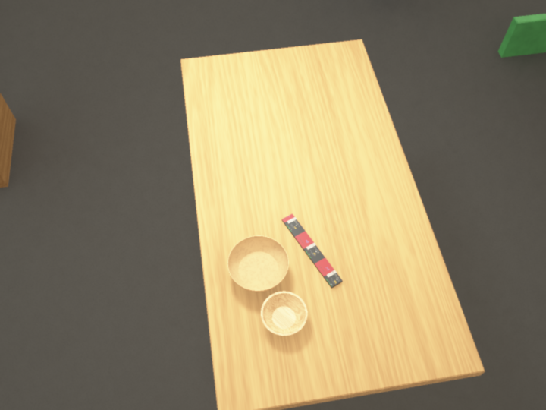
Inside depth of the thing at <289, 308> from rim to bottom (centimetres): 2.4
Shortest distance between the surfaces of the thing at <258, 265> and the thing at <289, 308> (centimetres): 1.0
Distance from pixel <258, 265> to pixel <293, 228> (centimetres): 11.7
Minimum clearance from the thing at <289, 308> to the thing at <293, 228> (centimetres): 7.6
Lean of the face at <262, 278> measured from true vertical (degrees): 90
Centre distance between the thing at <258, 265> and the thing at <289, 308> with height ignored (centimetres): 11.7
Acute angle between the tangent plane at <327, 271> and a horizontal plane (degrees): 1
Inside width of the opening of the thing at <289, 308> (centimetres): 8.4
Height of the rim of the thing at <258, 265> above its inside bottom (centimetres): 3.4
